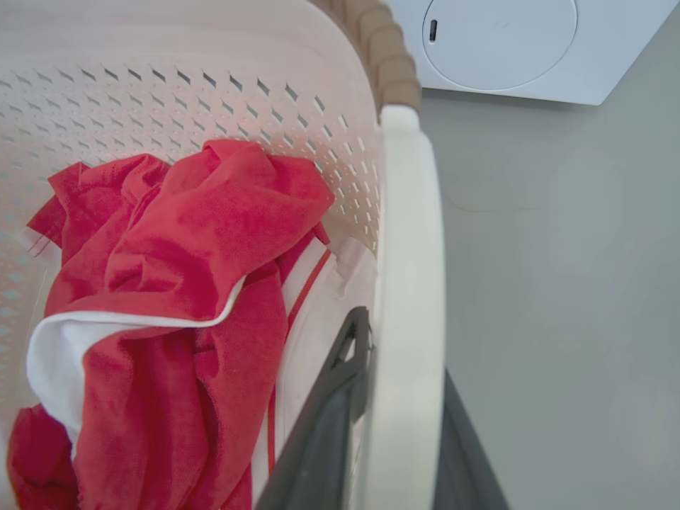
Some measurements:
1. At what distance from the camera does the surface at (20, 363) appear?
approximately 23.0cm
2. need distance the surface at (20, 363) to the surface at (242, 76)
approximately 23.0cm
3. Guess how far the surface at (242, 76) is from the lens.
approximately 14.4cm
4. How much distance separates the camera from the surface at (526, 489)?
approximately 19.2cm
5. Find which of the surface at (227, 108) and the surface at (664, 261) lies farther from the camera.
the surface at (664, 261)
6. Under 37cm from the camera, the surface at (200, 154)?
yes
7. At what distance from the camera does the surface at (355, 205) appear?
approximately 17.1cm
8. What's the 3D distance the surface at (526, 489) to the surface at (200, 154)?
approximately 25.8cm
